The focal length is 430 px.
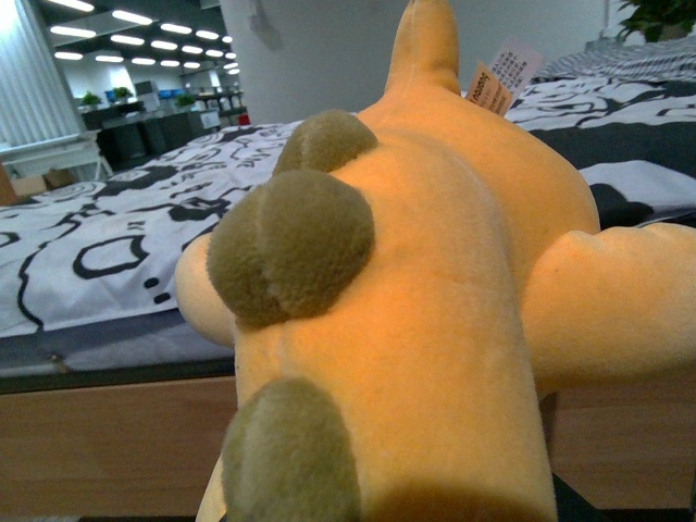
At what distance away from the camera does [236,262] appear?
0.224ft

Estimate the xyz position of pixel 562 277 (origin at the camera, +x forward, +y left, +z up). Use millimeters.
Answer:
(108, -54, -3)

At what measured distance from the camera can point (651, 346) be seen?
0.346 feet

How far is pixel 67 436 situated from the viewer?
42.6 centimetres

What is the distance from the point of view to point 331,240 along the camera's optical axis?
6.8cm

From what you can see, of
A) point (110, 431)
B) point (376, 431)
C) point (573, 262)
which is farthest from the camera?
point (110, 431)

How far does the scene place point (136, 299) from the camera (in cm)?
35.3

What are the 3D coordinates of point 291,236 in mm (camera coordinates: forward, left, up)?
(67, 9, 5)

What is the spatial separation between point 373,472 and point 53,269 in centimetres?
41.0

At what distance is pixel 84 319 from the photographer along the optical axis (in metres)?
0.36

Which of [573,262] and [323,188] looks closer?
[323,188]

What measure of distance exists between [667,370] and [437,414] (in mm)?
80

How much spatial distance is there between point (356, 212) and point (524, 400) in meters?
0.04

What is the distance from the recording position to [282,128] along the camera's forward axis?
1247mm

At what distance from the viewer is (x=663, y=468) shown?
0.34 m

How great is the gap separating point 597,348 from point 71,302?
387 mm

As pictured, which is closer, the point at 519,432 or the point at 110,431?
the point at 519,432

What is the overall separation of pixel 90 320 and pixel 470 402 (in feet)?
1.22

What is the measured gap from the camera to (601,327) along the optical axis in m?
0.10

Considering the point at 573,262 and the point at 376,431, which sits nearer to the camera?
the point at 376,431

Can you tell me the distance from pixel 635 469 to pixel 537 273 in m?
0.34

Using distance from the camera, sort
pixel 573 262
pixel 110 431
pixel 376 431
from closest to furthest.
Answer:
1. pixel 376 431
2. pixel 573 262
3. pixel 110 431

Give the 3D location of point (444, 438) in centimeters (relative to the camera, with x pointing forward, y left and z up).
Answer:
(6.5, -1.5, -2.6)
